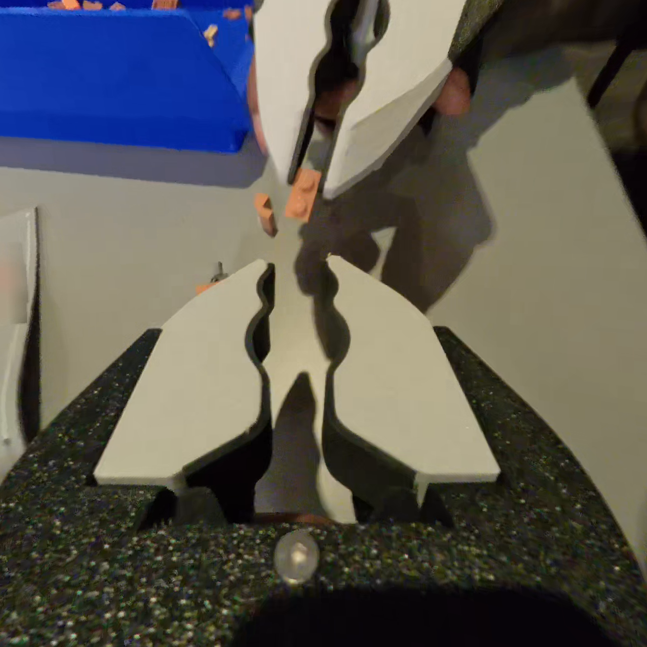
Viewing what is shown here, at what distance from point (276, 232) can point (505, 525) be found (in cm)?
21.1

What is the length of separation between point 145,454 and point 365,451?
0.124ft

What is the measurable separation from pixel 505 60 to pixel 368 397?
0.343m

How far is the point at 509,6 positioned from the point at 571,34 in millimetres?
71

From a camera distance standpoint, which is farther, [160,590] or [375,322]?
[375,322]

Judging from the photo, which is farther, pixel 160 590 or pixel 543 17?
pixel 543 17

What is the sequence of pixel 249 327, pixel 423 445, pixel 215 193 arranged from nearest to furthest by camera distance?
pixel 423 445, pixel 249 327, pixel 215 193

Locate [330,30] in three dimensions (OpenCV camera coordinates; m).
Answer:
(0.002, -0.093, 0.115)

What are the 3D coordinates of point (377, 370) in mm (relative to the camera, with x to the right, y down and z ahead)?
(11, 9, 85)

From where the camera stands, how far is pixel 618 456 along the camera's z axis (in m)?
0.188

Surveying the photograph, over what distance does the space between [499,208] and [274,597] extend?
24.9cm

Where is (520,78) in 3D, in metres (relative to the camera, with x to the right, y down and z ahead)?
(0.148, -0.187, 0.289)

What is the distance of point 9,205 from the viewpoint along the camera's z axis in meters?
0.263

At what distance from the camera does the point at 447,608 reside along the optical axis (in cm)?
4.9

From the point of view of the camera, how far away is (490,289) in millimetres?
222

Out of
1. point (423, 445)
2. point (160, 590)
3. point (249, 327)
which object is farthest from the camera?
point (249, 327)

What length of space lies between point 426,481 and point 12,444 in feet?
0.666

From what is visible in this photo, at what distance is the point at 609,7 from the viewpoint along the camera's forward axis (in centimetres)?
26.6

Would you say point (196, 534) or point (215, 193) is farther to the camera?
point (215, 193)

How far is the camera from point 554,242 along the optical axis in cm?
23.2

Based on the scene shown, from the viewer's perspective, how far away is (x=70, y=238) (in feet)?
0.817

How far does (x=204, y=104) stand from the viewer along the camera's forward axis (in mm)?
229

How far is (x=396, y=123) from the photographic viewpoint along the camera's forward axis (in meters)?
0.117
